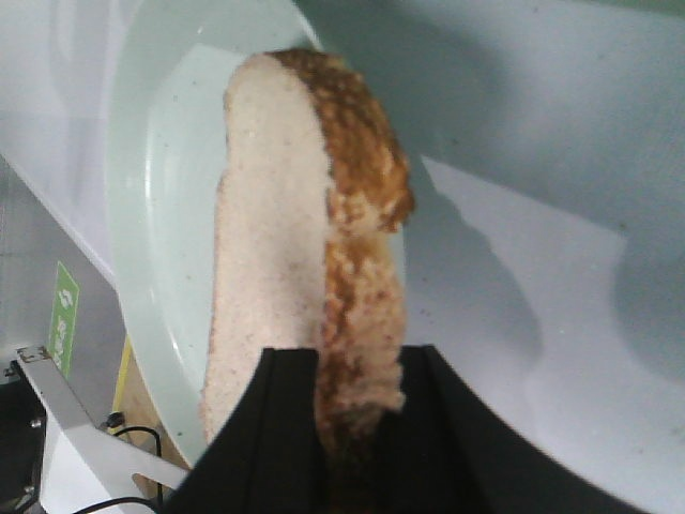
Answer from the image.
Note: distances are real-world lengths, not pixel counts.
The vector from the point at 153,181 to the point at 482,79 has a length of 16.9 centimeters.
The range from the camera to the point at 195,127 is 22.3 centimeters.
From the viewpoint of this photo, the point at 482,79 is 13.7 centimeters away.
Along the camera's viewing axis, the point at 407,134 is 15.4 centimeters out.
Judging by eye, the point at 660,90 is 11.1 centimeters from the camera.
